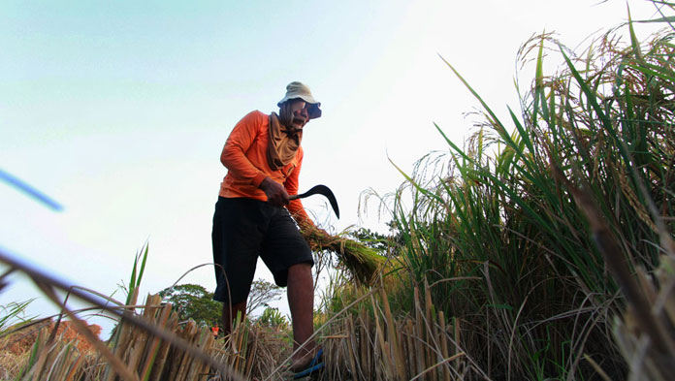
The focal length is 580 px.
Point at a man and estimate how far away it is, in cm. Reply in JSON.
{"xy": [266, 215], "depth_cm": 318.3}
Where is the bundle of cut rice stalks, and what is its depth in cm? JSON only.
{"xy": [350, 254], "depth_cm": 389.8}
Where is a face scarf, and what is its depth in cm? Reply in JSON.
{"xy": [282, 138], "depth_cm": 338.4}
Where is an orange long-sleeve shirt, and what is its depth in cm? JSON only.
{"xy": [257, 164], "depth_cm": 327.8}
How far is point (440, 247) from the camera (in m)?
2.33
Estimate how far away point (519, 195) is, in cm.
212.8
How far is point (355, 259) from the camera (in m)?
3.95
